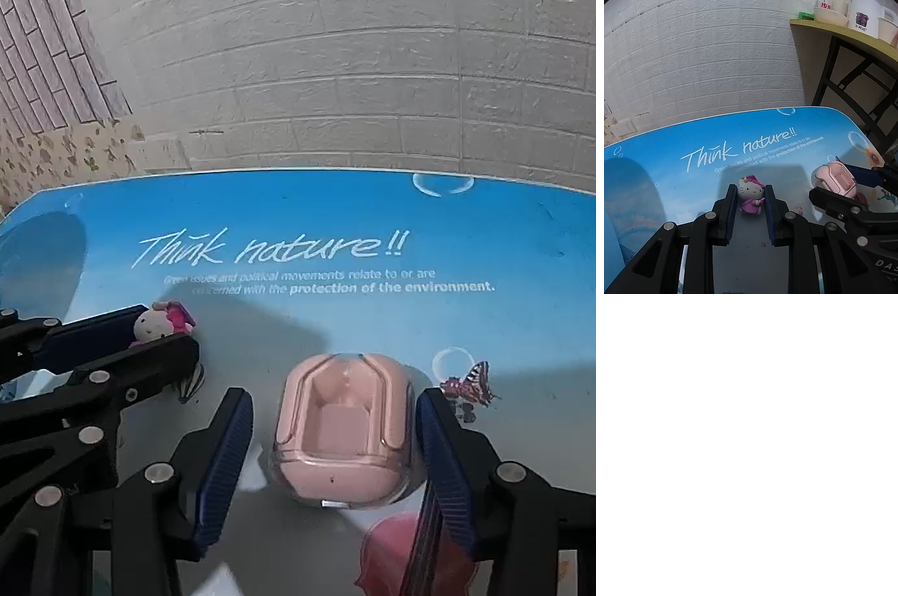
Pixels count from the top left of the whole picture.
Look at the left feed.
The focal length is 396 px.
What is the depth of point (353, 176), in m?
0.22
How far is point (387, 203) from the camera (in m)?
0.20
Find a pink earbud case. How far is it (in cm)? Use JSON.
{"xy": [341, 438], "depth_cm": 10.2}
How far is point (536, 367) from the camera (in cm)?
12.9
